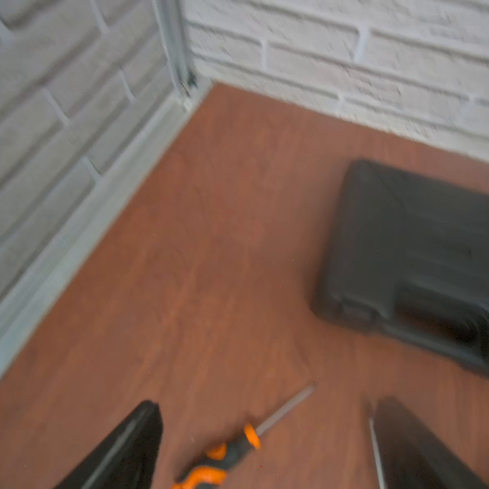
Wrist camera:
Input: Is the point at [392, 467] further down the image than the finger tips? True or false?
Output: true
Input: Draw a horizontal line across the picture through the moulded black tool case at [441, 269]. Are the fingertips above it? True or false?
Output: false
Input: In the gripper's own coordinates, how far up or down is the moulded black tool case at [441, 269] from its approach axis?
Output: down 49 millimeters
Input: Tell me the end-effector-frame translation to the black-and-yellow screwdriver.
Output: left 48 millimeters; down 166 millimeters; forward 67 millimeters
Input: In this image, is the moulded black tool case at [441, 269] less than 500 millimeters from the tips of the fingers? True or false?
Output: true
